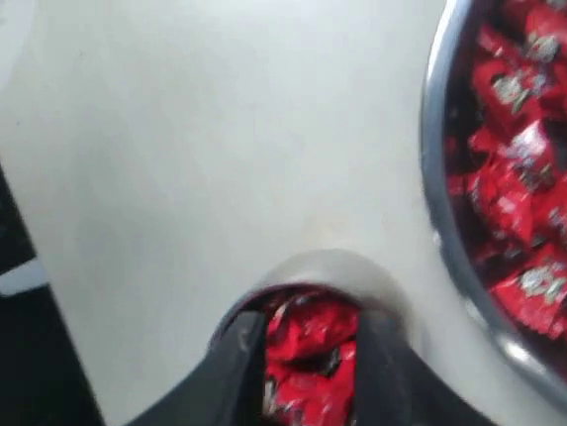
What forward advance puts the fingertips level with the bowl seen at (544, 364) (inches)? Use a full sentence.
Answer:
Looking down the gripper's axis, the fingertips are behind the bowl seen at (544, 364) by 1.6 inches.
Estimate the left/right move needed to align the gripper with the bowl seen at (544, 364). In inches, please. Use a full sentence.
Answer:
Compared with the fingertips, the bowl seen at (544, 364) sits off to the side by 3.2 inches to the right.
